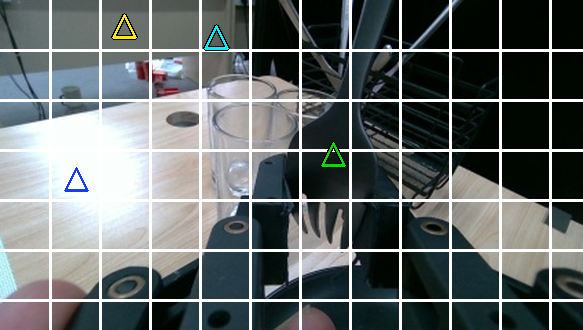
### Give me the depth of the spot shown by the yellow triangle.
approximately 1373 millimeters

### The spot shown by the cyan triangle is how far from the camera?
approximately 1746 millimeters

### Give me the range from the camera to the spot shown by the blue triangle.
approximately 299 millimeters

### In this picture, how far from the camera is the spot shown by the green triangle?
approximately 83 millimeters

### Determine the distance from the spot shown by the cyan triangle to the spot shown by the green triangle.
approximately 1874 millimeters

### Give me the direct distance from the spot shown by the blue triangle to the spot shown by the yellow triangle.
approximately 1373 millimeters

